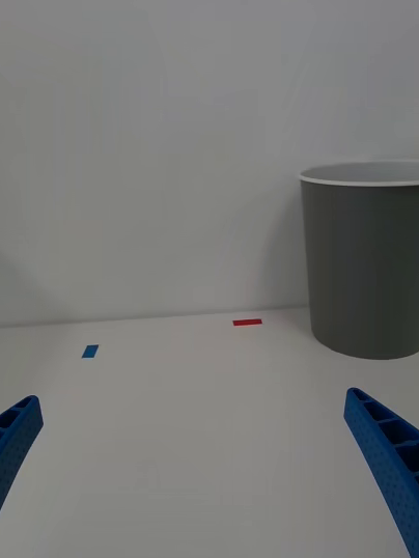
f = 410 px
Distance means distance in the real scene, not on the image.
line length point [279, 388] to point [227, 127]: 0.367m
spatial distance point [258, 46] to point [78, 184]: 0.318m
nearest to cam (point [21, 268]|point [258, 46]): point [258, 46]
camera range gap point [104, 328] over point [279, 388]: 0.180m
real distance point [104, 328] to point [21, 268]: 0.166m
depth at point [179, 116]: 0.579m
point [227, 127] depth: 0.587m
